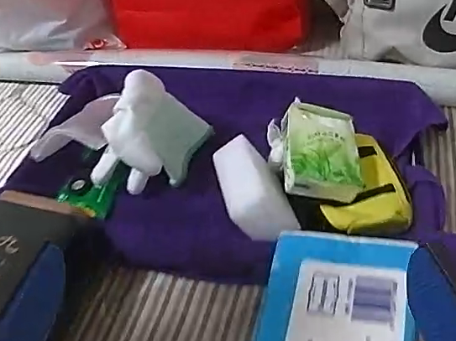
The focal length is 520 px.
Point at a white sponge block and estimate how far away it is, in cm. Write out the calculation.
Position in the image: (252, 189)
Endpoints: (224, 204), (276, 178)
Size in pixels = sqrt((276 - 224)**2 + (204 - 178)**2) = 58 px
Physical size ~ 4.0 cm
Depth = focal length * physical size / size in pixels = 520 * 4.0 / 58 = 35.9 cm
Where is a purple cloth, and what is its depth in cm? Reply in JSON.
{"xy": [193, 235], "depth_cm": 34.6}
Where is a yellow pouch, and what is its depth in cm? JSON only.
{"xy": [365, 206], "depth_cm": 36.0}
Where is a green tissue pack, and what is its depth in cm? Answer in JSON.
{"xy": [319, 160], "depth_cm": 36.4}
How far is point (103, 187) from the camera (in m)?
0.425
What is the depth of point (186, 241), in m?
0.343
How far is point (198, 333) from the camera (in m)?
0.327
